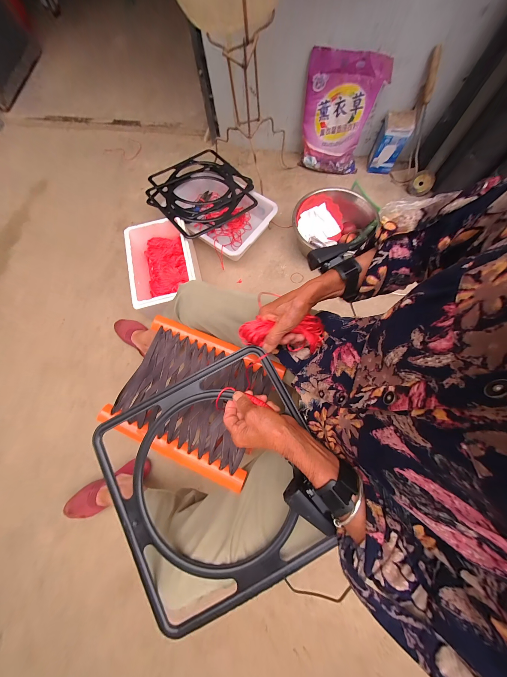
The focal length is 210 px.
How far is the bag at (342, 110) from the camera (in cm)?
84.4
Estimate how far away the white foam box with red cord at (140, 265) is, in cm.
80.8
